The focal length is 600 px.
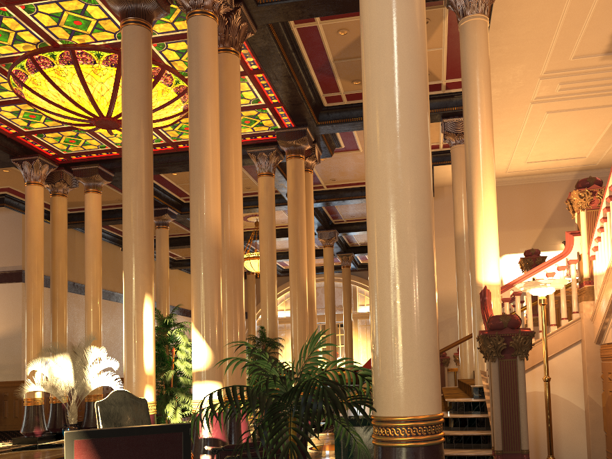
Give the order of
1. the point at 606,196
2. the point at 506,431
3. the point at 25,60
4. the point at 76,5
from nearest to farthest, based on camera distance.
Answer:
the point at 506,431 → the point at 606,196 → the point at 76,5 → the point at 25,60

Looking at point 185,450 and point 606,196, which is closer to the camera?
point 185,450

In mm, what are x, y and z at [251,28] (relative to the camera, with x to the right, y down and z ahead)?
(-758, -2641, 8742)

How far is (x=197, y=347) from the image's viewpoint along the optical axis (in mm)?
6683

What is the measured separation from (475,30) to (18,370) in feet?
47.3

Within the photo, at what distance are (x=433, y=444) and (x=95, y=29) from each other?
8481mm

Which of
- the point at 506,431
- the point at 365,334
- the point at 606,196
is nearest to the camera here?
the point at 506,431

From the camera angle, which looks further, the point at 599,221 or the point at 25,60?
the point at 25,60

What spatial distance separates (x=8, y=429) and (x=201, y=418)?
15684 millimetres

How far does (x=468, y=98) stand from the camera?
7.56 m

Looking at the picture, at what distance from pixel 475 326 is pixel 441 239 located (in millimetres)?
10352

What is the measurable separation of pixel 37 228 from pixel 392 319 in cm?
1178

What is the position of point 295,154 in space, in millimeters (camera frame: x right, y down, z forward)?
(-215, -1410, 12135)

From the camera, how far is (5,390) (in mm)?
16313

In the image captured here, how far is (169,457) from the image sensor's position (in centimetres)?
318

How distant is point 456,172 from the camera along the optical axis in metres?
11.7

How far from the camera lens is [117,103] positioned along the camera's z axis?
34.5 feet

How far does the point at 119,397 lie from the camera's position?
208 inches

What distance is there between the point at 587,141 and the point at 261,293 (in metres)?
8.40

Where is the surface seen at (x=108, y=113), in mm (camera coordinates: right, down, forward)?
(-3294, -1862, 10719)

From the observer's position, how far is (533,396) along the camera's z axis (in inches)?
264

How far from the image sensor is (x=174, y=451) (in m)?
3.19

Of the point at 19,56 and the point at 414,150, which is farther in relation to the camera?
the point at 19,56
